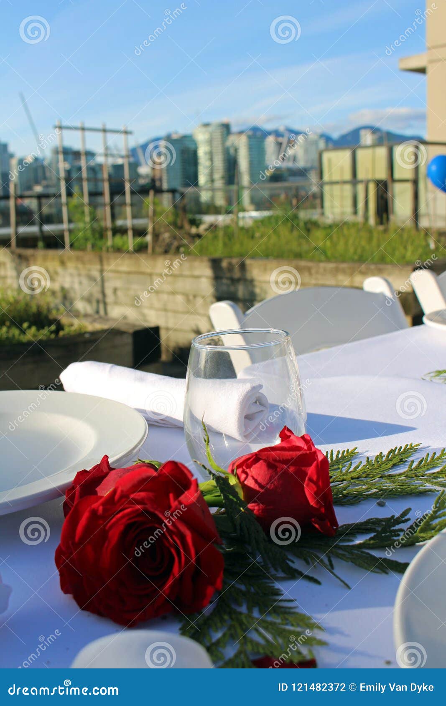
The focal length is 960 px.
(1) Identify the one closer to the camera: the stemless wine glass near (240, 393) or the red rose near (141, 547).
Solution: the red rose
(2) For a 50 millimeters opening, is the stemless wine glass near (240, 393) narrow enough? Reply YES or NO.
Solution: NO
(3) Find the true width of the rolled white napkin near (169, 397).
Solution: roughly 48 millimeters
